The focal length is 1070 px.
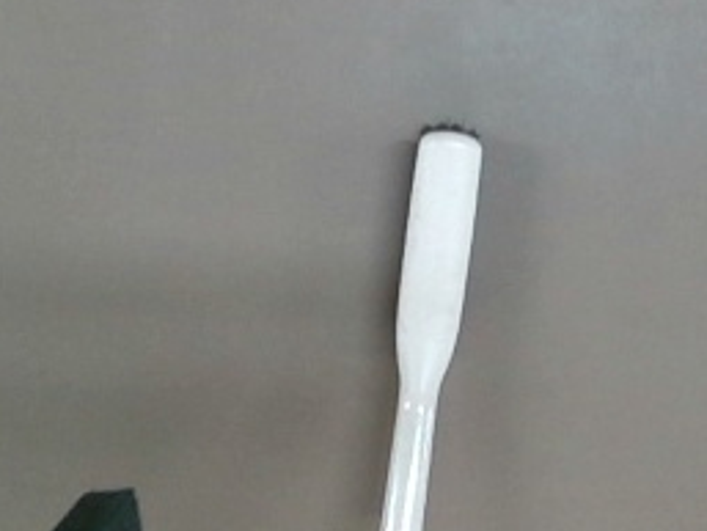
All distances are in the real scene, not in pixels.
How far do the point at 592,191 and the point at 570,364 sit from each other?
0.373 ft

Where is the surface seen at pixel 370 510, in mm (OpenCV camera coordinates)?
(13, 155, 715)

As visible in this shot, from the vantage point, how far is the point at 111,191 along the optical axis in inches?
27.35

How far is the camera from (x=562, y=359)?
69.3 cm

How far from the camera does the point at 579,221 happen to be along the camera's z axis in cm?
67.8

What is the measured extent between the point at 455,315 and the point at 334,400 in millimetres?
107

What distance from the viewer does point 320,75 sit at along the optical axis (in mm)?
675

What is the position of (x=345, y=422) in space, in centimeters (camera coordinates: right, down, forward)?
(-0.3, 9.8, 70.8)

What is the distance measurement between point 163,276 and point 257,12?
176 millimetres

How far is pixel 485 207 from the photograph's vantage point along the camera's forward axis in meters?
0.68

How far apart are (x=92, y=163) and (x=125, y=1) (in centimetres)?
10.3

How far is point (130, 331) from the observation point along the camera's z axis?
0.71 meters

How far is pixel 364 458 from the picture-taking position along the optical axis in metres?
0.71

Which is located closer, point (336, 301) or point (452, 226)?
point (452, 226)

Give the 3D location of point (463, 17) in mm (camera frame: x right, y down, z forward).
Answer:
(69, -156, 662)

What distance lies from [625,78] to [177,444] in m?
0.37

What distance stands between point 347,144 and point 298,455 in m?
0.20

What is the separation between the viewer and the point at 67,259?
2.307ft

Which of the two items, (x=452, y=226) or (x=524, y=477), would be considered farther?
(x=524, y=477)

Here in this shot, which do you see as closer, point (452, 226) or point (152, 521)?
point (452, 226)

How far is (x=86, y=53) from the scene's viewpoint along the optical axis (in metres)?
0.68
